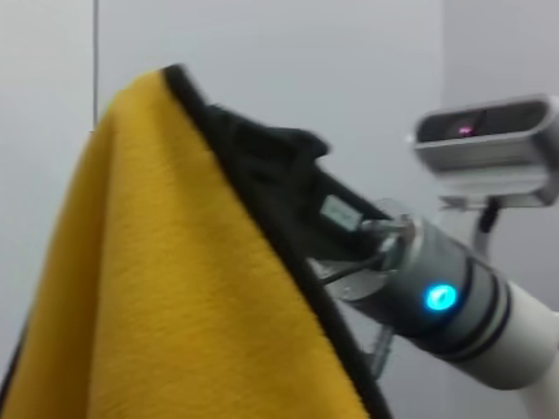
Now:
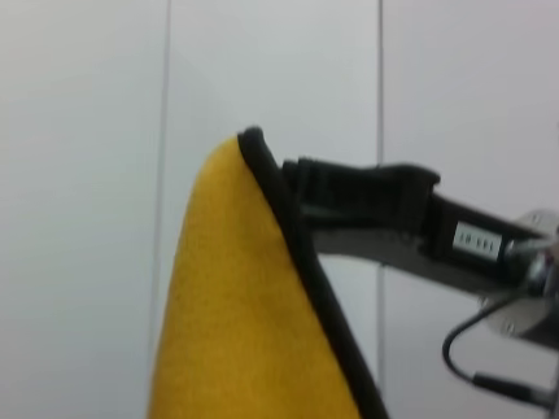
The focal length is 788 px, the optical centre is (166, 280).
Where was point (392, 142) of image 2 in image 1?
[105, 46]
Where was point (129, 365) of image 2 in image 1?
out of view
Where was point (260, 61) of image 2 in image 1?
out of view
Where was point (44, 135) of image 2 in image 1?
out of view
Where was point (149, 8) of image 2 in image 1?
out of view
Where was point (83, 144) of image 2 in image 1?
out of view
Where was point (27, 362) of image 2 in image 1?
out of view
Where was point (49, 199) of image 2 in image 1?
out of view
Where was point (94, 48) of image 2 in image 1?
out of view
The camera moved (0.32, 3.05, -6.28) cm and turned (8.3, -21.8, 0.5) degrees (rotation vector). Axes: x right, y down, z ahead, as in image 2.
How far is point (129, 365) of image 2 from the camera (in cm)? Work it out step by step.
In image 1: out of view, so can't triangulate
Estimated depth ≈ 63.3 cm
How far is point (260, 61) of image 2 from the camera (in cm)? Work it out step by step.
In image 1: out of view, so can't triangulate
Estimated depth ≈ 77.5 cm
